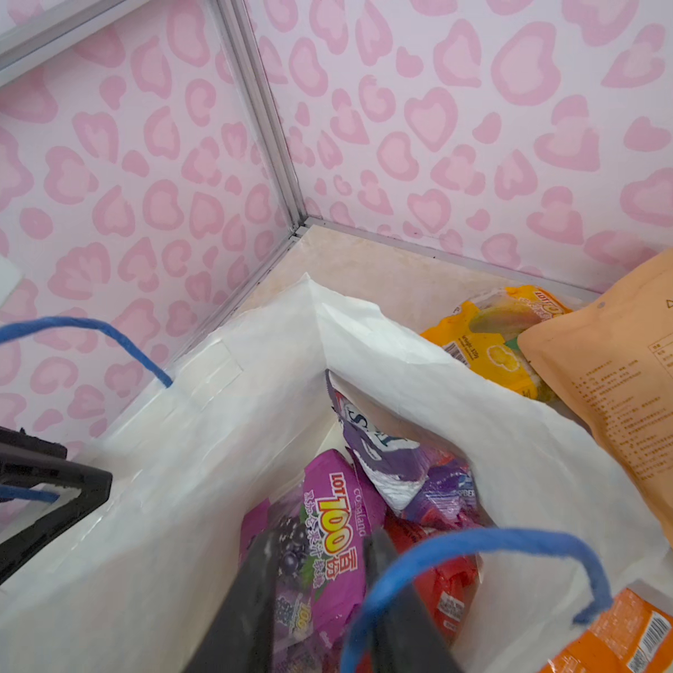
1. If the goal is to get the red packet at (x=441, y=582) farther from the photo's vertical midline, should I tap its left or right side?
left
2. In a horizontally flipped print of this photo, which half, right or left, should you tell a friend to check for the red packet at (x=441, y=582)?
left
